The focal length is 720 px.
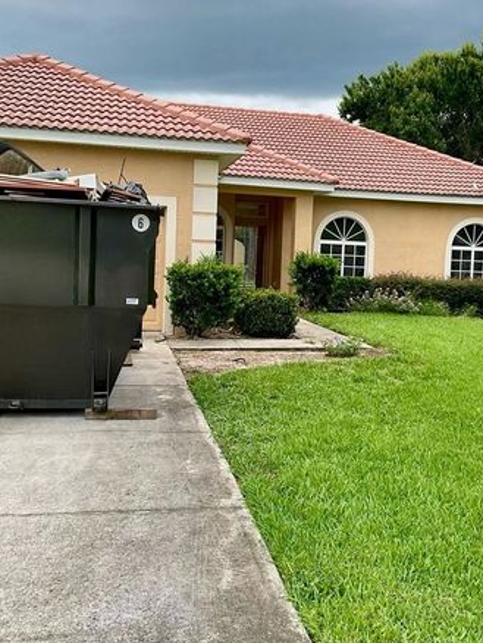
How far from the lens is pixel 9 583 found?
11.4 ft

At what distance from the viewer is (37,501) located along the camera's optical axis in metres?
4.60

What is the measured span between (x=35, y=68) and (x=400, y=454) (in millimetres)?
12122

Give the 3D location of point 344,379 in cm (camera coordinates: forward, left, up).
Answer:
(889, -128, -72)

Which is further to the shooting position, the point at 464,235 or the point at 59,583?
the point at 464,235

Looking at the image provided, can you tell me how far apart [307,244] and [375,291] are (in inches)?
87.2

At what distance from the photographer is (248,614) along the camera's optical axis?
3.16 meters

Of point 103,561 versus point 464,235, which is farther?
point 464,235

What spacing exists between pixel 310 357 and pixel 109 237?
16.6 ft

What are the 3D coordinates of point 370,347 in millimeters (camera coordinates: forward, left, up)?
(11887, -2162, -428)

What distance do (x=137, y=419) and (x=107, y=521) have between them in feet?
8.42

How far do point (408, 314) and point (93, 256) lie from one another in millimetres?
13058

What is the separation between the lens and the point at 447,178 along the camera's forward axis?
21563 millimetres

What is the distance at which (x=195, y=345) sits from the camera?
11737 millimetres

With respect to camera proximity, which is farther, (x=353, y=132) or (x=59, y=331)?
(x=353, y=132)

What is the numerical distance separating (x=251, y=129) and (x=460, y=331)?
37.1 feet

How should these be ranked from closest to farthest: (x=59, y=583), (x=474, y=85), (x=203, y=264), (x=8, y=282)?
(x=59, y=583) < (x=8, y=282) < (x=203, y=264) < (x=474, y=85)

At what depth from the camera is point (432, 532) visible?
13.4 ft

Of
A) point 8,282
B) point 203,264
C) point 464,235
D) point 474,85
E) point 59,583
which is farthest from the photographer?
point 474,85

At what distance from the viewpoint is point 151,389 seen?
8.22 metres

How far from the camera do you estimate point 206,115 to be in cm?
2337

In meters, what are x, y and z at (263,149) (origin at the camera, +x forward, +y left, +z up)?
(20.52, -0.64, 4.98)

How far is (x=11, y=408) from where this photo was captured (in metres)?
6.77
